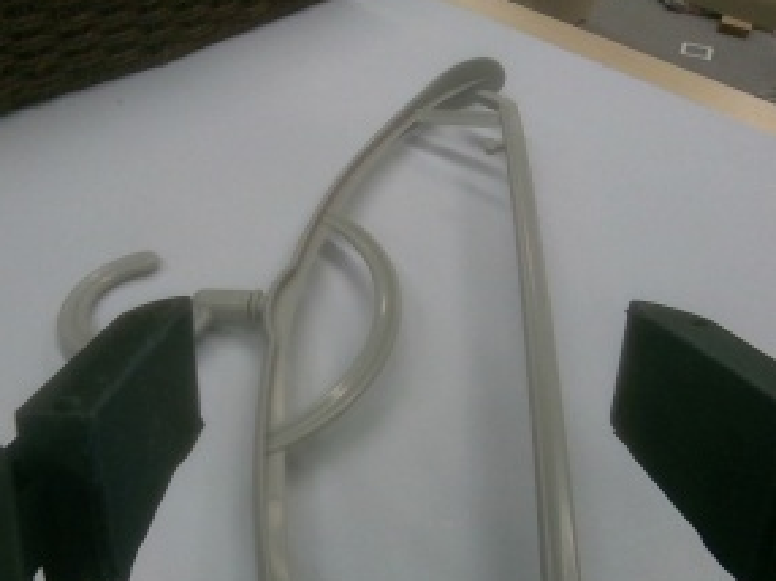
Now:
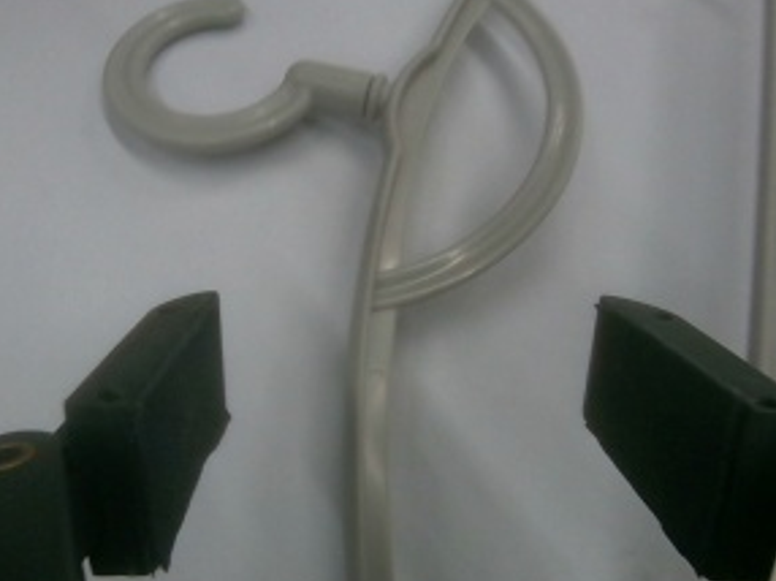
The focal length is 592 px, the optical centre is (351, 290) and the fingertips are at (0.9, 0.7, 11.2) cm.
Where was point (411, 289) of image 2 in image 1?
[299, 430]
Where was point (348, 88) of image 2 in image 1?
[236, 302]
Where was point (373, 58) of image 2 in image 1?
[251, 281]
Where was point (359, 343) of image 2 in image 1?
[260, 480]
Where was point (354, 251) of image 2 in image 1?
[253, 415]
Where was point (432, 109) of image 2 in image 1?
[297, 307]
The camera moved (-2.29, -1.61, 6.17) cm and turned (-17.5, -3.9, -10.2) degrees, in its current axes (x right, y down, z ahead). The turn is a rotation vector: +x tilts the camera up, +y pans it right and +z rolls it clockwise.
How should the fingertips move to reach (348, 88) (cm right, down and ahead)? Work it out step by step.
Match in image 1: (236, 302)
Lens distortion: small
Corrected for the turn = (236, 302) rotated by (17.5, 3.9, 10.2) degrees = (289, 100)
Shift in x = 289 - 348 = -59 px
Pixels from centre = 289 - 351 = -62 px
Depth = (focal length · move right - pixels from centre · move ahead) / shift = (592 · (-2.29) - (-62) · 6.17) / (-59) = (-1355.68 - (-382.54)) / (-59) = -973.14 / (-59) = 16.5 cm
Right of the camera = (x - centre x) · depth / focal length = (348 - 351) · 16.5 / 592 = -0.1 cm
Down from the camera = (y - centre y) · depth / focal length = (88 - 290) · 16.5 / 592 = -5.6 cm
From the fingertips = (right, down, depth) - fingertips = (-0.1, -5.6, 16.5) - (0.9, 0.7, 11.2) = (-1.0, -6.3, 5.3) cm
Would closing now pinch that exact spot? no
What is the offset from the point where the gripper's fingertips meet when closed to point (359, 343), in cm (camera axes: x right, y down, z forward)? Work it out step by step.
Match in image 1: (260, 480)
Lens distortion: small
Corrected for the turn = (260, 480) rotated by (17.5, 3.9, 10.2) degrees = (289, 279)
Shift in x = 289 - 359 = -70 px
Pixels from centre = 289 - 351 = -62 px
Depth = (focal length · move right - pixels from centre · move ahead) / shift = (592 · (-2.29) - (-62) · 6.17) / (-70) = (-1355.68 - (-382.54)) / (-70) = -973.14 / (-70) = 13.9 cm
Right of the camera = (x - centre x) · depth / focal length = (359 - 351) · 13.9 / 592 = 0.2 cm
Down from the camera = (y - centre y) · depth / focal length = (343 - 290) · 13.9 / 592 = 1.2 cm
From the fingertips = (right, down, depth) - fingertips = (0.2, 1.2, 13.9) - (0.9, 0.7, 11.2) = (-0.7, 0.5, 2.7) cm
Would closing now pinch that exact spot? no
